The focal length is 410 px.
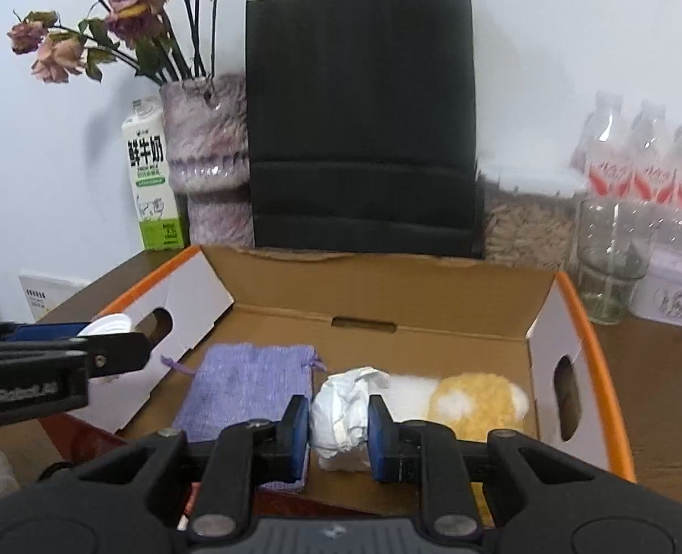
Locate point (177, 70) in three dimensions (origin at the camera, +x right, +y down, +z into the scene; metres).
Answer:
(-0.203, -0.263, 0.442)

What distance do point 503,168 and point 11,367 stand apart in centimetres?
43.6

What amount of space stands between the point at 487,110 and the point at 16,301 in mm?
1469

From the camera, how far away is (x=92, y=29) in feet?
1.347

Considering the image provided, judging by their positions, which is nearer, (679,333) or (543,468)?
(543,468)

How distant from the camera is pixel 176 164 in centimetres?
48.7

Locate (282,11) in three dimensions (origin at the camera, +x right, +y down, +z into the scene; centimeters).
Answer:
(-6.3, -29.6, 38.3)

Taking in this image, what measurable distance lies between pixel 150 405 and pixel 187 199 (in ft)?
1.252

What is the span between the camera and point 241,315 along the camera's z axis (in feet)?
1.296

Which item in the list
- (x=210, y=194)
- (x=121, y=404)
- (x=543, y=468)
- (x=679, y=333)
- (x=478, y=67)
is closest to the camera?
(x=543, y=468)

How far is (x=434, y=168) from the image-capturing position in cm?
39.9

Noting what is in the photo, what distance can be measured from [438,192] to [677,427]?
31.5 cm

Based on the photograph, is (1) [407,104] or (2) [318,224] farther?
(2) [318,224]

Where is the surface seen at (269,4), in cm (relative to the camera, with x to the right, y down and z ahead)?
(-7.8, -30.9, 38.4)

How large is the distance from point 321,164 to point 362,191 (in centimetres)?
5.5

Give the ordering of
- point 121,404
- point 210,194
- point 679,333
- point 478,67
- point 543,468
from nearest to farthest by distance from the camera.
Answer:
point 543,468 → point 121,404 → point 679,333 → point 478,67 → point 210,194

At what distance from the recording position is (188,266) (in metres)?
0.366

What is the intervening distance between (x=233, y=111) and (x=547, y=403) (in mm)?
455

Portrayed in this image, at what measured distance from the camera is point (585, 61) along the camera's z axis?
381mm

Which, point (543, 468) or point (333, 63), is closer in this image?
point (543, 468)

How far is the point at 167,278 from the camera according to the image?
33.9 cm

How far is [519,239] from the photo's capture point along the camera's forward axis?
40.3 cm

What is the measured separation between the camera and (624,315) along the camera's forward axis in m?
0.360
